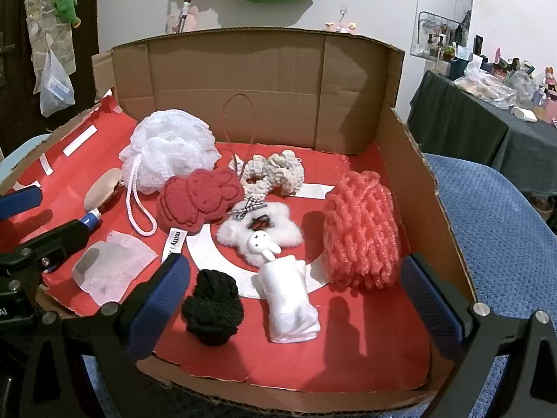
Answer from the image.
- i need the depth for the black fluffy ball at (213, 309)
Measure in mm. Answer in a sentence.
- The black fluffy ball at (213, 309) lies at roughly 114 mm from the camera.
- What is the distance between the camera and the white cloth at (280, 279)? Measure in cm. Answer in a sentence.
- Measured from the camera, the white cloth at (280, 279) is 13.7 cm away.
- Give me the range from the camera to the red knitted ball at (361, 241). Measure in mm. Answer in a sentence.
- Seen from the camera, the red knitted ball at (361, 241) lies at a depth of 140 mm.
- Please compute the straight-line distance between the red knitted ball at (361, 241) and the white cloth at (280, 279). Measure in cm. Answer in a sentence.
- Between the red knitted ball at (361, 241) and the white cloth at (280, 279), the distance is 5.1 cm.
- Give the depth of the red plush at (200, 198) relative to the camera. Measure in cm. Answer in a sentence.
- The distance between the lens and the red plush at (200, 198) is 17.8 cm.
